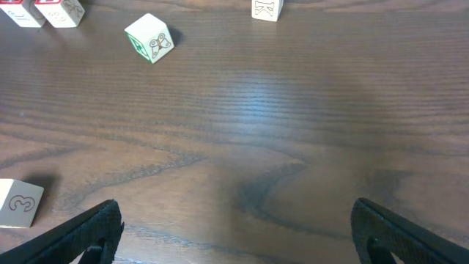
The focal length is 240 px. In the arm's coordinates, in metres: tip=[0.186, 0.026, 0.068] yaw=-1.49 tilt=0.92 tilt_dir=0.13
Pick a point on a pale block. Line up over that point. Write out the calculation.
Pale block: at (62, 11)
Spot straight below the gripper: (240, 235)
Offset right in the picture: about -0.190 m
Offset up in the picture: about 0.222 m
Picture right, in the arm's axes = (cos(yaw), sin(yaw)) = (cos(-1.49), sin(-1.49)) = (0.081, -0.997)
Picture up, in the arm's axes = (-sin(yaw), cos(yaw)) = (0.997, 0.081)
Move = offset right * picture right + offset up * picture up = -0.190 * (0.081, -0.997) + 0.222 * (0.997, 0.081) = (0.206, 0.207) m
Target = tip + move = (0.186, 0.026) + (0.206, 0.207) = (0.392, 0.233) m
Distance to move = sqrt(0.206^2 + 0.207^2) = 0.292 m
Lined up already (within 0.02 m)? 0.292 >= 0.02, so no
